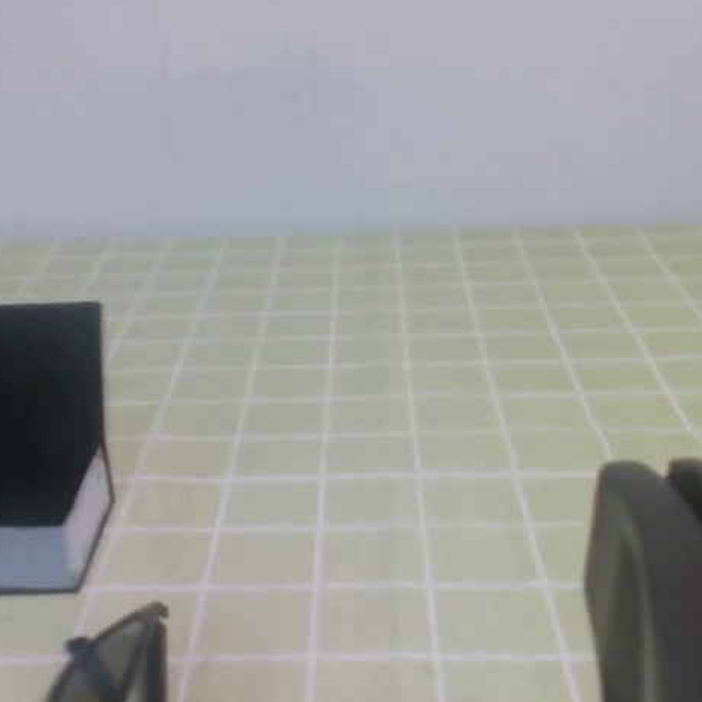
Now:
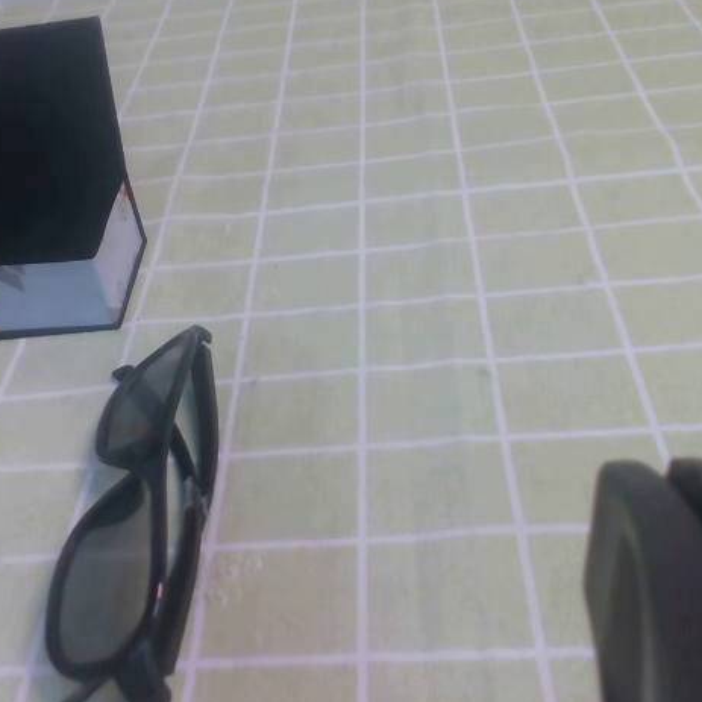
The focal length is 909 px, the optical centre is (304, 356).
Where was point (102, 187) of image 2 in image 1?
[79, 451]
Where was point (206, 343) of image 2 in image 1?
[163, 618]
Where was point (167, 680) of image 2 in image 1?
out of view
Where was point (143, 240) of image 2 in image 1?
[111, 499]
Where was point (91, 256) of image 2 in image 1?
[60, 523]
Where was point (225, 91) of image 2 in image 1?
[203, 353]
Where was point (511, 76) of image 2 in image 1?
[465, 364]
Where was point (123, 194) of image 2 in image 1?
[98, 458]
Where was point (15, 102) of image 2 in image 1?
[9, 368]
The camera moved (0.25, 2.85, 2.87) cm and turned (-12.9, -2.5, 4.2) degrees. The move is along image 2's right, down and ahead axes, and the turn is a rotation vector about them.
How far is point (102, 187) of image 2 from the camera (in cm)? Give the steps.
Same point in image 1: (79, 451)
Lens distortion: small
Without the rotation = (79, 451) rotated by (12.9, 2.5, -4.2) degrees = (121, 260)
Disparity in y = 260 - 187 = 73 px
Pixels from centre = 260 - 356 = -96 px
Depth = (focal length · move down - pixels from centre · move ahead) / disparity = (909 · 2.85 - (-96) · 2.87) / 73 = (2590.65 - (-275.52)) / 73 = 2866.17 / 73 = 39.3 cm
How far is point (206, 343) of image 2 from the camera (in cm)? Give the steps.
Same point in image 1: (163, 618)
Lens distortion: small
Without the rotation = (163, 618) rotated by (12.9, 2.5, -4.2) degrees = (219, 413)
Disparity in y = 413 - 343 = 70 px
Pixels from centre = 413 - 356 = 57 px
Depth = (focal length · move down - pixels from centre · move ahead) / disparity = (909 · 2.85 - 57 · 2.87) / 70 = (2590.65 - 163.59) / 70 = 2427.06 / 70 = 34.7 cm
